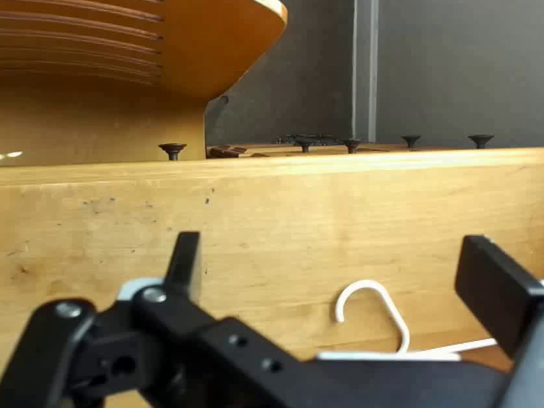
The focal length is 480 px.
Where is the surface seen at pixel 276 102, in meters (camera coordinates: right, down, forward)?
(0.013, -0.325, 1.533)

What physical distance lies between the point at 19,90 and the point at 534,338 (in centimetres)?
51.4

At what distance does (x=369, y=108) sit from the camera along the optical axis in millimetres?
1315

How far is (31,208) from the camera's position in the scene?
401 mm

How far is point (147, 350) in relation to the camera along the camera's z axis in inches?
4.42

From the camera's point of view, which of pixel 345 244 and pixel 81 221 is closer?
pixel 81 221

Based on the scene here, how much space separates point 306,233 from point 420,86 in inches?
28.61

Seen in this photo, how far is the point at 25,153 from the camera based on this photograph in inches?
18.81

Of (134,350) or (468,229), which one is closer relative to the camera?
(134,350)

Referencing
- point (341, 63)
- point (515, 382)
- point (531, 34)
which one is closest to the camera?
point (515, 382)

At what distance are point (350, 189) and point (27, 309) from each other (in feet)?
1.059

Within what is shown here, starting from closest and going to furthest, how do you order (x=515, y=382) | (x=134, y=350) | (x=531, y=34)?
1. (x=515, y=382)
2. (x=134, y=350)
3. (x=531, y=34)

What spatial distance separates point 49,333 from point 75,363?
1.1cm

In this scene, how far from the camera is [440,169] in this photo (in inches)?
19.97

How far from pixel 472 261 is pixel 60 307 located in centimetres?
12.1

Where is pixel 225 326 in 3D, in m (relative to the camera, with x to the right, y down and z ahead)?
(-0.009, 0.025, 0.096)

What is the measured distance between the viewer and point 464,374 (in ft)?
0.311

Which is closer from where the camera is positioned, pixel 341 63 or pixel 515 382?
pixel 515 382

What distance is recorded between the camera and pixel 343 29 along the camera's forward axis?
1.549 m

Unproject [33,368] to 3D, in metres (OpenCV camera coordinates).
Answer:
(-0.045, 0.031, 0.087)

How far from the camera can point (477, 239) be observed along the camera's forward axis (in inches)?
6.13

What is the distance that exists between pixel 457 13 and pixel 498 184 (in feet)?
1.840

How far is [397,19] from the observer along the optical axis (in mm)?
1177
